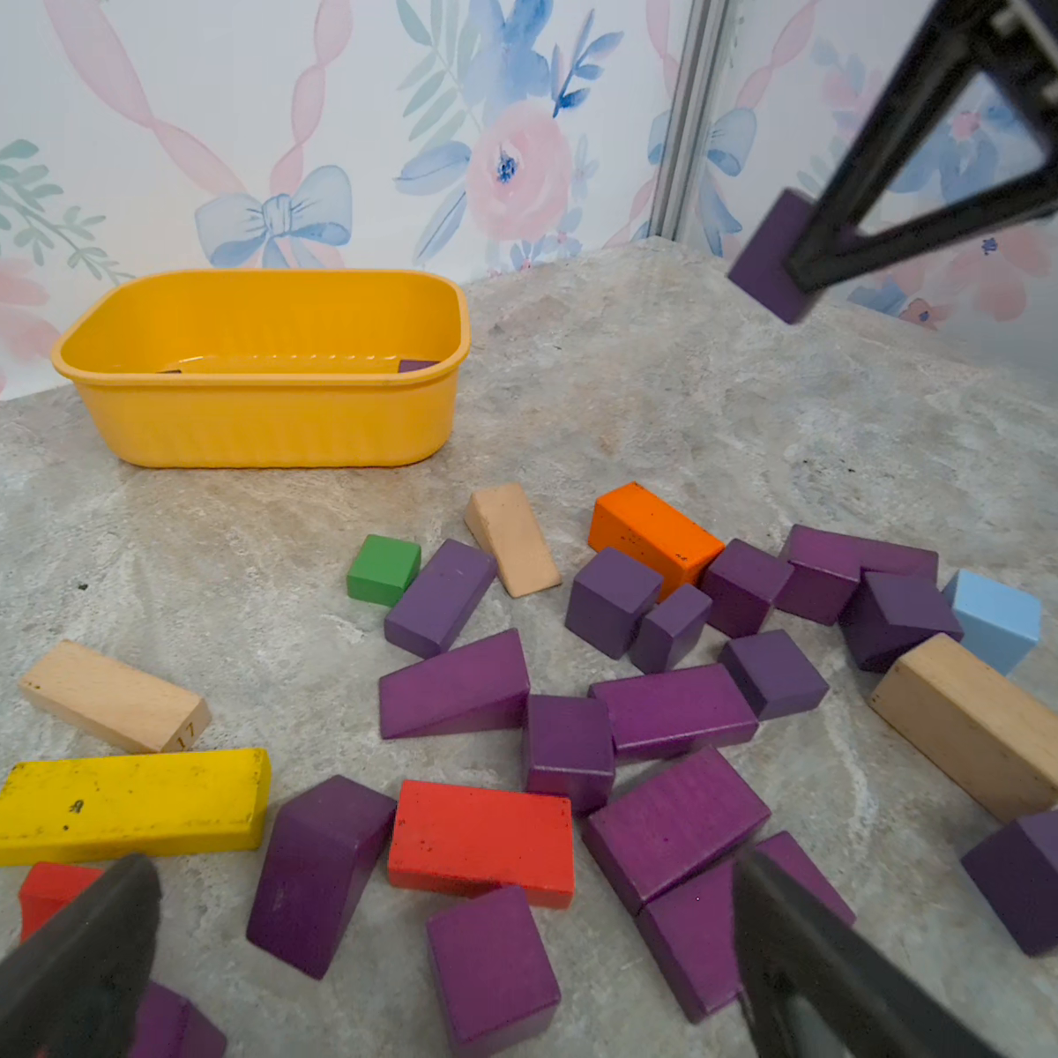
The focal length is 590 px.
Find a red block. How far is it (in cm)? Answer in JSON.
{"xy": [478, 838], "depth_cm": 19.7}
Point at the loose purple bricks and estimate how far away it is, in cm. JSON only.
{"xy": [319, 871], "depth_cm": 18.2}
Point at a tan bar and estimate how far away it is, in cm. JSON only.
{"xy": [112, 697], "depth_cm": 23.5}
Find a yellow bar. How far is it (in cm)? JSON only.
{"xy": [125, 805], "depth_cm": 20.4}
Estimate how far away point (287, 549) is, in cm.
31.9
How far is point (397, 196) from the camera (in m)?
0.56
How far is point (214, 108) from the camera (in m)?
0.45
